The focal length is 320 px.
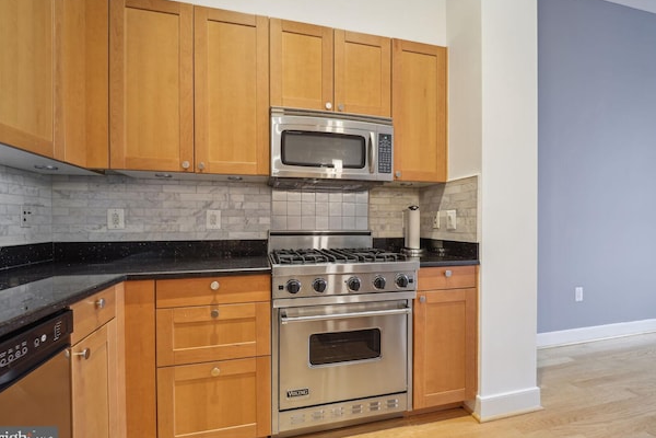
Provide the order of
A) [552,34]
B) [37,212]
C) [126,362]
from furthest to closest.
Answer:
[552,34]
[37,212]
[126,362]

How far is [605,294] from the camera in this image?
306cm

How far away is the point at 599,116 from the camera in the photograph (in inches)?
118

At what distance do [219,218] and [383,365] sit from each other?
4.49 feet

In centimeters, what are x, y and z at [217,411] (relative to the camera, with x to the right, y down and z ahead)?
(-55, 94, 160)

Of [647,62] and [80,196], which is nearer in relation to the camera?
[80,196]

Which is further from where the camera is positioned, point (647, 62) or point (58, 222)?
point (647, 62)

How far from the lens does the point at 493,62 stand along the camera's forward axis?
6.46 feet

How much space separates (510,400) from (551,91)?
2.57 metres

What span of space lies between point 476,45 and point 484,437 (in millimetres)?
2296

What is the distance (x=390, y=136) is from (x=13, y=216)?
82.1 inches

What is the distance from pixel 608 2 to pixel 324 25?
9.55 feet

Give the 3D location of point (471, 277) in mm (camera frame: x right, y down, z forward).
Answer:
(882, 358, 1969)

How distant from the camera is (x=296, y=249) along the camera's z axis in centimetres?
226

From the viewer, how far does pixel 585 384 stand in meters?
2.28

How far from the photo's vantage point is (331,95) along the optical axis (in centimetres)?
202

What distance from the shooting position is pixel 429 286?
1.91 metres

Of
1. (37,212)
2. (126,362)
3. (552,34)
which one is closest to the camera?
(126,362)

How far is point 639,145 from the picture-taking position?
10.3ft

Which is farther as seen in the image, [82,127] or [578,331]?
[578,331]

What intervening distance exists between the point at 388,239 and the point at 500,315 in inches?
35.4

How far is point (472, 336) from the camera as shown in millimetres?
1978

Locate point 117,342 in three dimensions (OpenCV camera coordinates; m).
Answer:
(-0.93, 0.54, 1.44)
